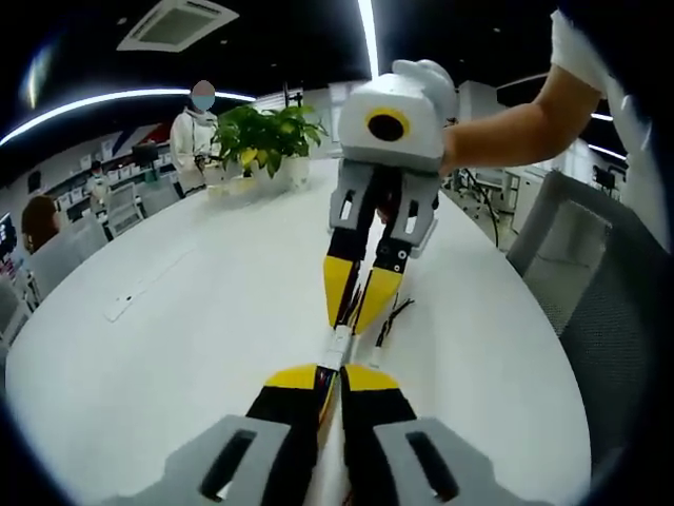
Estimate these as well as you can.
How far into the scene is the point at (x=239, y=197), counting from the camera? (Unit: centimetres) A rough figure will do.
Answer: The camera is 63 cm from the point at (x=239, y=197).
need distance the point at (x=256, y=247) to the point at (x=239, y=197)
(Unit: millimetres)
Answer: Somewhere around 355 mm.
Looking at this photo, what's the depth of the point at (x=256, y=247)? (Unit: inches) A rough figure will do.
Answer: Looks like 14 in.
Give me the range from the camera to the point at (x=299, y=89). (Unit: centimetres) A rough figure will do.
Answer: Depth: 422 cm.
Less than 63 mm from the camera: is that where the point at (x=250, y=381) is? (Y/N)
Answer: N
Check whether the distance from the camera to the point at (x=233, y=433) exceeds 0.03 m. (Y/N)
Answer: Y
